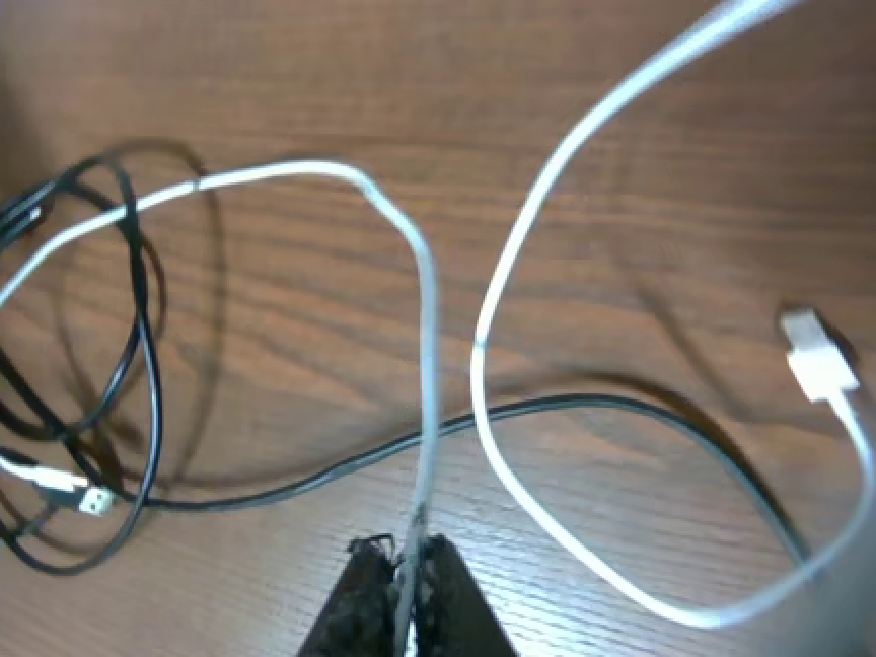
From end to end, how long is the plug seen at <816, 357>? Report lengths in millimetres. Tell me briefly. The length of the plug seen at <816, 357> is about 28 mm.
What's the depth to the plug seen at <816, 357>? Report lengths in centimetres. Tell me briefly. The depth of the plug seen at <816, 357> is 20.0 cm.
